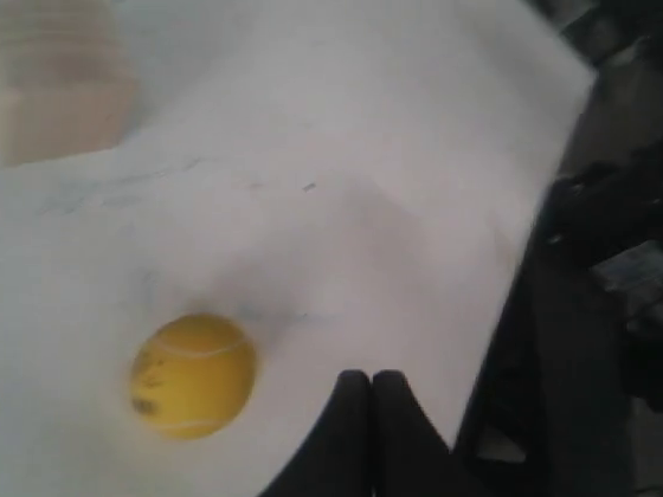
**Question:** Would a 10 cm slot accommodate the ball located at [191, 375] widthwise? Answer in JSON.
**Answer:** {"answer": true}

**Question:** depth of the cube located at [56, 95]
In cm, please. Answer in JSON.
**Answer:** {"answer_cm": 28.9}

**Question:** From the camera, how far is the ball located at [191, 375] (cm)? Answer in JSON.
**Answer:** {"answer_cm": 26.7}

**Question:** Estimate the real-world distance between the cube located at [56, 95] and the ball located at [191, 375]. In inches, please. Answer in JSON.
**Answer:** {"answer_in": 6.0}

